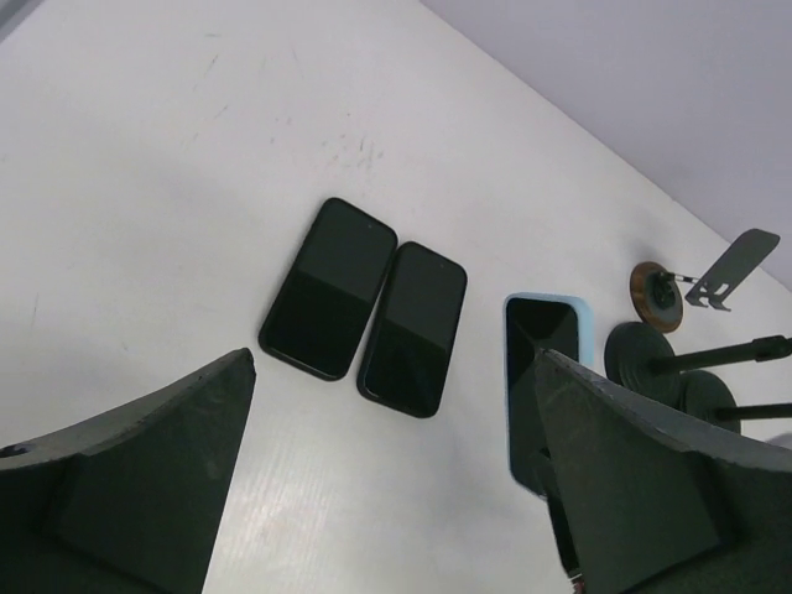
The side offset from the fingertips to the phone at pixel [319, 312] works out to 6.2cm to the left.
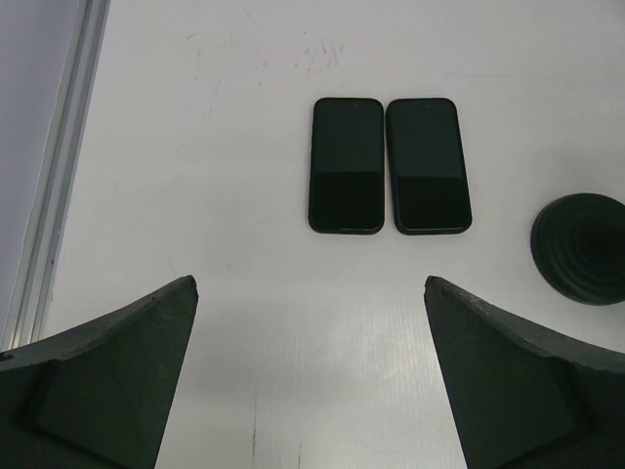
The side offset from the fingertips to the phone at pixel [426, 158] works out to 11.7cm to the right.
